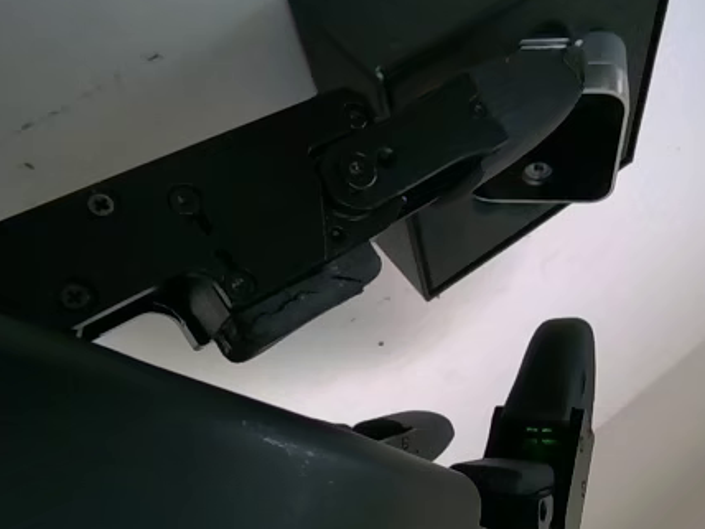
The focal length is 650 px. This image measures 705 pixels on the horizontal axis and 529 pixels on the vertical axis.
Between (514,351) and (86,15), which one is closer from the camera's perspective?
(86,15)

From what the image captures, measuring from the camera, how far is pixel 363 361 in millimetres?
284

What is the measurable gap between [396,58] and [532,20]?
3.5 cm

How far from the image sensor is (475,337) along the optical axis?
1.091 ft

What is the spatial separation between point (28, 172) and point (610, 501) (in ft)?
3.136

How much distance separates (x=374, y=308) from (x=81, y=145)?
0.445 feet

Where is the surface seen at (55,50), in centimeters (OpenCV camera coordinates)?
(-5.6, -4.0, 13.4)

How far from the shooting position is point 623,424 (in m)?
0.750

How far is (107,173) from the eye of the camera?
0.157 metres

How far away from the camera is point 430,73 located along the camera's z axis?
133mm

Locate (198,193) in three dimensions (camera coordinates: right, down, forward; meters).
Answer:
(-0.019, -0.009, 0.084)

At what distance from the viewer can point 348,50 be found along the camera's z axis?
0.439 feet

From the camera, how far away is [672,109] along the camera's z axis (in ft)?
0.938

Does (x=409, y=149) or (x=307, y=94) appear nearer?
(x=409, y=149)

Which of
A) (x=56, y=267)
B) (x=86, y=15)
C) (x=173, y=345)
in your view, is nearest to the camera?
(x=56, y=267)

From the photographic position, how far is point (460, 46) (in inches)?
5.26

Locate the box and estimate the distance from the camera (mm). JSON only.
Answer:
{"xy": [458, 30], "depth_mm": 131}

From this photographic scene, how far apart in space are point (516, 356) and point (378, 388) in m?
0.116
